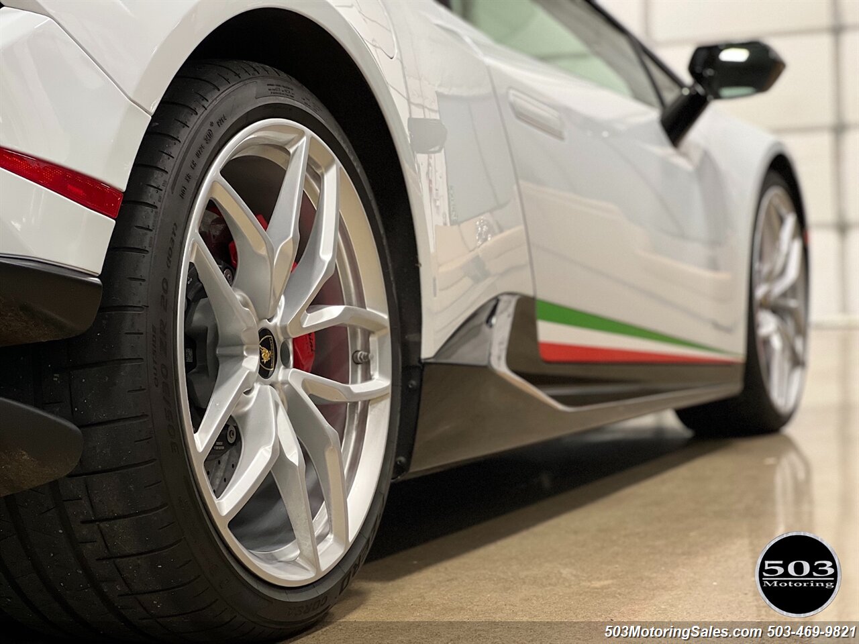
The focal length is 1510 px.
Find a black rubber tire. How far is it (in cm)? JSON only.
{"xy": [753, 392], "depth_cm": 346.4}
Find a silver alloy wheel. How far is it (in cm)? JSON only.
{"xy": [255, 355], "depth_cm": 172.5}
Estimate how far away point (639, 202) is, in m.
2.727
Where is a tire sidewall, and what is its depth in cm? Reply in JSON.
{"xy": [163, 344], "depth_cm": 159.0}
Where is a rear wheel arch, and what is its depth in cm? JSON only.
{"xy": [364, 135], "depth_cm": 198.0}
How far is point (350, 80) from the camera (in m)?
1.919
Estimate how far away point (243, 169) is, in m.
1.883
